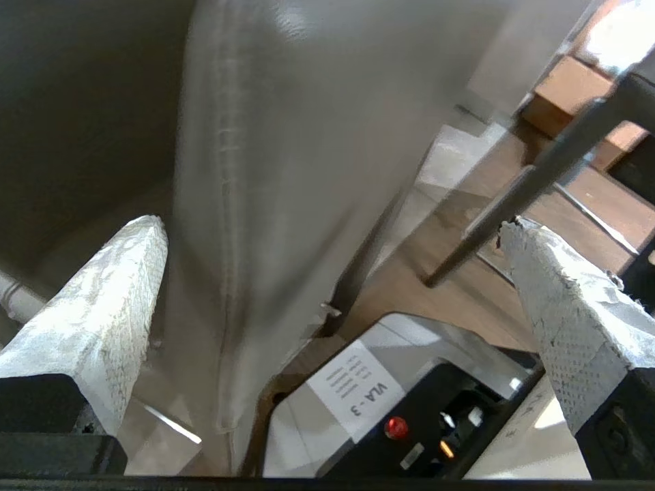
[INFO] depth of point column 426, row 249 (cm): 111.5
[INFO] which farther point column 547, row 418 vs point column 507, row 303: point column 507, row 303
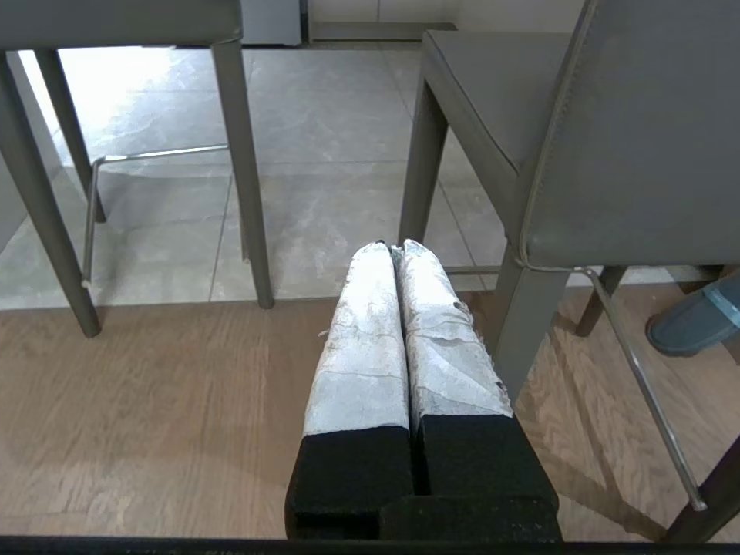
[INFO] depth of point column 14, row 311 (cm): 97.6
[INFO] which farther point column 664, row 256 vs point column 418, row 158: point column 418, row 158
